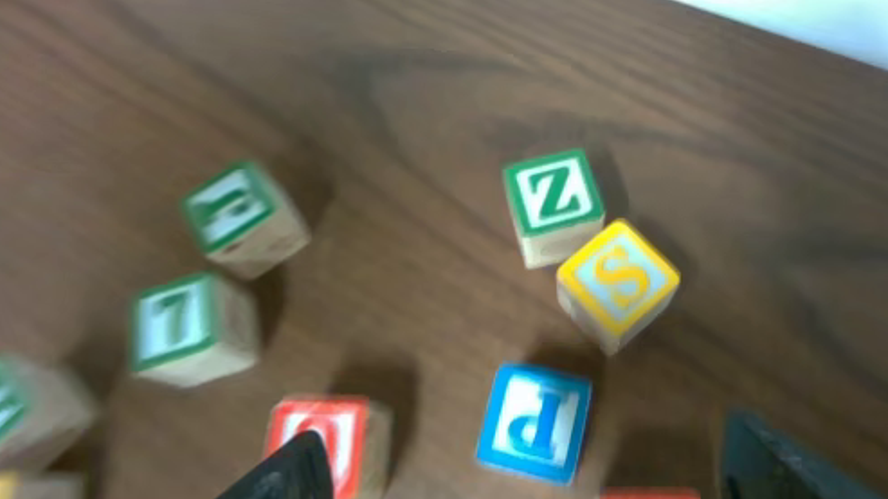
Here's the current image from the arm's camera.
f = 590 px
Operator: How wide is the blue-rimmed cube seen at 539,399 from the gripper's point of view?
a: 6.0 cm
b: 8.5 cm
c: 3.0 cm
d: 4.2 cm
Robot: c
